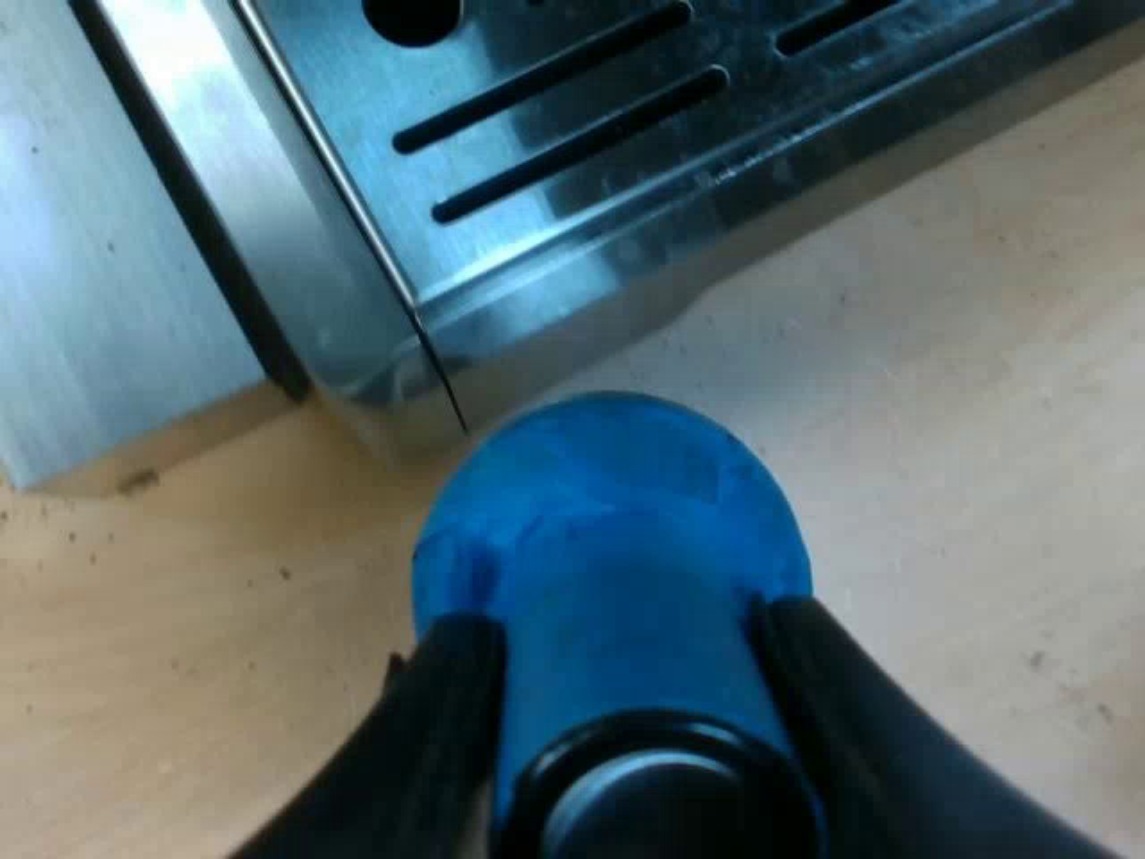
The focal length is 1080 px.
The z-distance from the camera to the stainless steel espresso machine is 8.2 inches.
